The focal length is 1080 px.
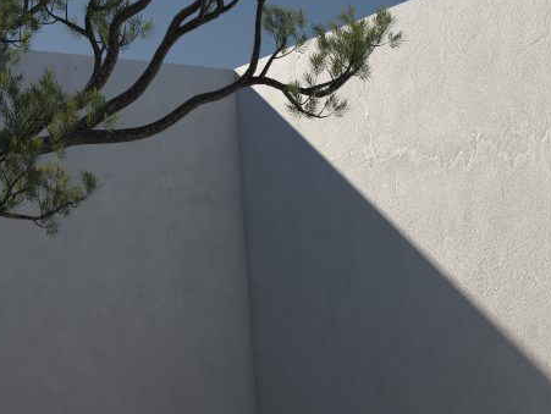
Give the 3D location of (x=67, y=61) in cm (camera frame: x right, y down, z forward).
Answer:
(-125, -86, 669)

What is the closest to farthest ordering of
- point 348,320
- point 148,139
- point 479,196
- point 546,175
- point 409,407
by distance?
point 546,175
point 479,196
point 409,407
point 348,320
point 148,139

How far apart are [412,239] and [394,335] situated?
0.56 metres

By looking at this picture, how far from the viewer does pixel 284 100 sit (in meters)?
6.98

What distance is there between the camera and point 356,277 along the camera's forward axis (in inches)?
252

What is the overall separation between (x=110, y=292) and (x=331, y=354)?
1.42 metres

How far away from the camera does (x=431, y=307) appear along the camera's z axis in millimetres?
5902

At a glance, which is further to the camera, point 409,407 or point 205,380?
point 205,380

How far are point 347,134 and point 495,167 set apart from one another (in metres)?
1.17

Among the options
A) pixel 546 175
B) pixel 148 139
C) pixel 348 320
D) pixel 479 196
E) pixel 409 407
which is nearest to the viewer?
pixel 546 175

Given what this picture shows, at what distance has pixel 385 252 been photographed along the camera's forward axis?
6205mm

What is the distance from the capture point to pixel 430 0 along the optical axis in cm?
596

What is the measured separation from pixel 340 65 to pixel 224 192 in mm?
4589

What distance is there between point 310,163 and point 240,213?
78 centimetres

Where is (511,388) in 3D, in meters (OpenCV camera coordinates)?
(1.20, 0.92, 5.44)

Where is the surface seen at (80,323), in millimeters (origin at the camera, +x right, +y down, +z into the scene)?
(-1185, 698, 6508)

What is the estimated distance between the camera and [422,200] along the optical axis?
598cm

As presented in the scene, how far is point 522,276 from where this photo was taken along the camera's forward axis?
5406 mm

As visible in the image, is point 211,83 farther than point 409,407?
Yes

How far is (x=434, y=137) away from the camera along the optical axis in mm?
5916

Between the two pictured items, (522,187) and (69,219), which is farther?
(69,219)

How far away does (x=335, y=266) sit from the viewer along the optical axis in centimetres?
656

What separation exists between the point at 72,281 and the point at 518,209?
2696 millimetres
